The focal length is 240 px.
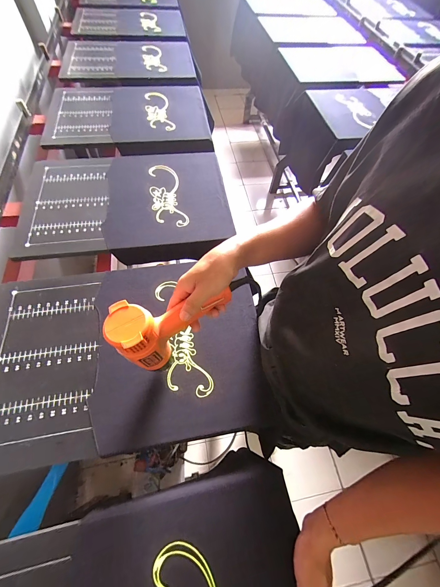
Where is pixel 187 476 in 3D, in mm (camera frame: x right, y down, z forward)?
(-148, 824, 1074)

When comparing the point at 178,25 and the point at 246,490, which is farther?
the point at 178,25

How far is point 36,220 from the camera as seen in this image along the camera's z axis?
2.221ft

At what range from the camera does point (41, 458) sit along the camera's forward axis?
42.2 centimetres

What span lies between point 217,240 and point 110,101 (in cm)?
86.1

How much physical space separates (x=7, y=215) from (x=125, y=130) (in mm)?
503

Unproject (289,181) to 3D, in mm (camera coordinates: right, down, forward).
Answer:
(622, -1001, 2162)

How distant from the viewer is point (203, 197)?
776mm

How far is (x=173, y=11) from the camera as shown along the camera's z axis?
1.786 metres

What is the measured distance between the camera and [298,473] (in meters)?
1.246

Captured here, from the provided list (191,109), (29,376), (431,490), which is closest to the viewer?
(431,490)

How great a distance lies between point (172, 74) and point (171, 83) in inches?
3.19

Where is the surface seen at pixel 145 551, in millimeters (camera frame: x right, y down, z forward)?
(-117, 407, 376)

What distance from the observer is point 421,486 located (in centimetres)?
33.4

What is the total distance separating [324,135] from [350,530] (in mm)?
2118

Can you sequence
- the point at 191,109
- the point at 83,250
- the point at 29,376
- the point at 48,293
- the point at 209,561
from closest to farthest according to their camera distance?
the point at 209,561, the point at 29,376, the point at 48,293, the point at 83,250, the point at 191,109

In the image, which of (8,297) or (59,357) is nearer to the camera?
(59,357)

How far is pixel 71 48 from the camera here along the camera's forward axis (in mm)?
1221

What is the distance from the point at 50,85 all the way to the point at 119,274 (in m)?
1.236

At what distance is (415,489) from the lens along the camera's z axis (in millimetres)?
338

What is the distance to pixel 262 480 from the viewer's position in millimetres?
430

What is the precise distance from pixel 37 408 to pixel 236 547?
433 mm
